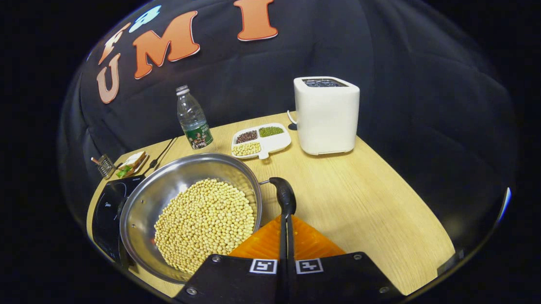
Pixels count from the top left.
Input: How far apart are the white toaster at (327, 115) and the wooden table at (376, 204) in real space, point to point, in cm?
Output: 19.3
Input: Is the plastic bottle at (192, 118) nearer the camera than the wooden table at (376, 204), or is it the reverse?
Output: wooden table
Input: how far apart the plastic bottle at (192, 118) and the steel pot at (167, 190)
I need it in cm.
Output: 18.1
